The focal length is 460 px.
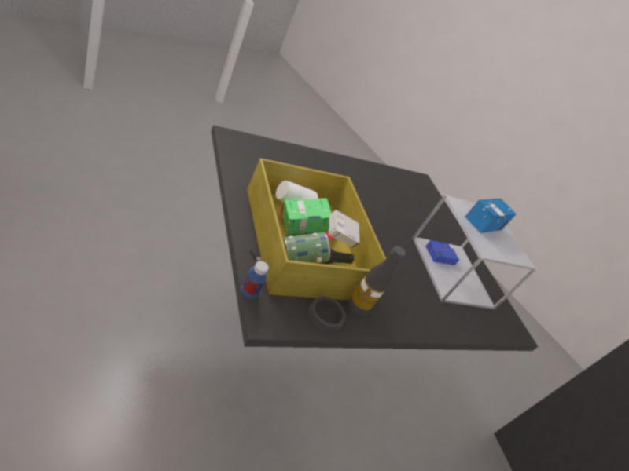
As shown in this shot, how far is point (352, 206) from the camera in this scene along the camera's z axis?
1.413 m

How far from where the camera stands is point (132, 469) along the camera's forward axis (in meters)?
1.527

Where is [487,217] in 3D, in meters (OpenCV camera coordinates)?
(0.504, -0.054, 1.355)

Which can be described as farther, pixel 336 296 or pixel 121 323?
pixel 121 323

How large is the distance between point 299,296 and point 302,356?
1.039 metres

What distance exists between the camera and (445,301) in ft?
4.614

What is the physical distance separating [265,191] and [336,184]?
29.4 cm

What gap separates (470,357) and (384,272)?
1.752 meters

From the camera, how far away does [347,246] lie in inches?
55.12

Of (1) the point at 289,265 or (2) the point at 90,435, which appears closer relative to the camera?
(1) the point at 289,265

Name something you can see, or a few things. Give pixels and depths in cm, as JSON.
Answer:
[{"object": "box", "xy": [490, 215], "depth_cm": 134.6}, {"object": "bottle", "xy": [255, 280], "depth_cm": 106.4}]

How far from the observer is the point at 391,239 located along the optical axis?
1.530 m

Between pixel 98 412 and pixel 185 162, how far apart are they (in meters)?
1.597

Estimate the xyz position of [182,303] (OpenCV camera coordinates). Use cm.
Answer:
(-58.9, 30.4, 207.5)

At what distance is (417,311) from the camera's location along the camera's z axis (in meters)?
1.324

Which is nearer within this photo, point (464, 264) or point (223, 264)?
point (464, 264)

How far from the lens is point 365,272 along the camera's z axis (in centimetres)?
116.6

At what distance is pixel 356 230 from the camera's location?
1273mm
